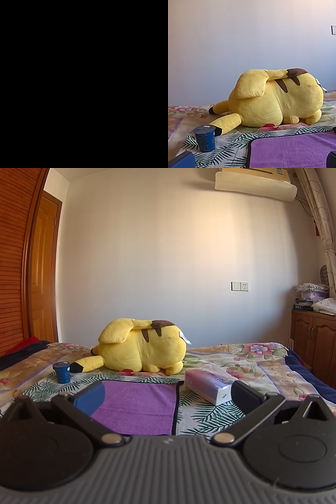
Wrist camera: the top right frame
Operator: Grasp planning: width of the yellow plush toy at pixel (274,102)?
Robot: 8.4 in
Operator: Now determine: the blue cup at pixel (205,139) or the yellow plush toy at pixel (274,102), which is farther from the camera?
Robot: the yellow plush toy
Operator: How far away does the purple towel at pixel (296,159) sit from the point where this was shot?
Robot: 20.0 in
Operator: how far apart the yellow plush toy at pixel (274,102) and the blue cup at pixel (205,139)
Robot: 12.3 in
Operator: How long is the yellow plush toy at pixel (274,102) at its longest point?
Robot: 14.8 in
